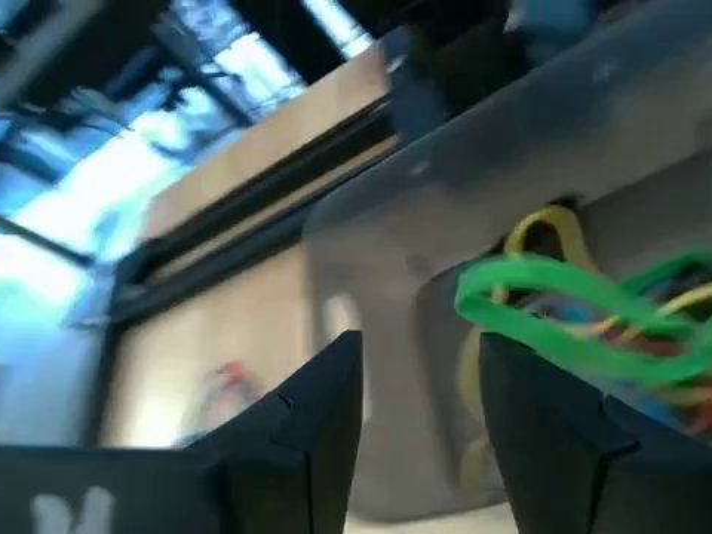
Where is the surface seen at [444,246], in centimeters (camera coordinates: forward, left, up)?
(24.8, -4.6, 1.0)

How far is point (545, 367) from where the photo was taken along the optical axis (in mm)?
84

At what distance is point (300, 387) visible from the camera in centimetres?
7.6

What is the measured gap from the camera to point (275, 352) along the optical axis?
30.5 cm

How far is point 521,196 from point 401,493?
147 mm

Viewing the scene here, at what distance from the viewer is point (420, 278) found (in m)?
0.26

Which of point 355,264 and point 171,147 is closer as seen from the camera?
point 355,264

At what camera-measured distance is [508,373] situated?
8.6cm

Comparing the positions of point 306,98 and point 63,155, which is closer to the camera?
point 306,98

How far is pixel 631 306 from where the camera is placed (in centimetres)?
15.9

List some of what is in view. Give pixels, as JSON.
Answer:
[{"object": "green band", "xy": [583, 319]}]

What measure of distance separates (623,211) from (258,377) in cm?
22.4

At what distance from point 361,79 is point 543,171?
220mm

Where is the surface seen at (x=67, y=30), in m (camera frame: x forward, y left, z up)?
(0.540, 0.322, 0.264)

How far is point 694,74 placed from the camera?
17.9 centimetres

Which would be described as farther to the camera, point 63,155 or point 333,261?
point 63,155

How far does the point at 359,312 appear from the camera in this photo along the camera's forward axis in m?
0.22

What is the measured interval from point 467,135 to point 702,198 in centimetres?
10.4
